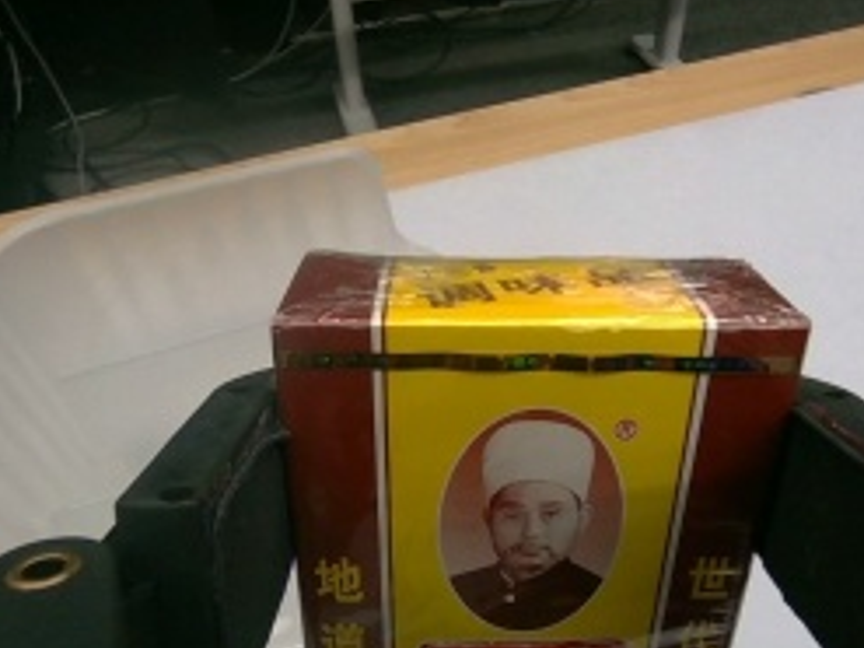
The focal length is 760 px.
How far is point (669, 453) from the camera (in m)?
0.083
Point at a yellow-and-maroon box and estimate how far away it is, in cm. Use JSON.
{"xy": [536, 404], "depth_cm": 8.0}
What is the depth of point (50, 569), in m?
0.067
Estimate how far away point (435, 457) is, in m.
0.083
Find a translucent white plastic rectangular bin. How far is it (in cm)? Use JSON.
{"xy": [127, 285], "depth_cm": 25.3}
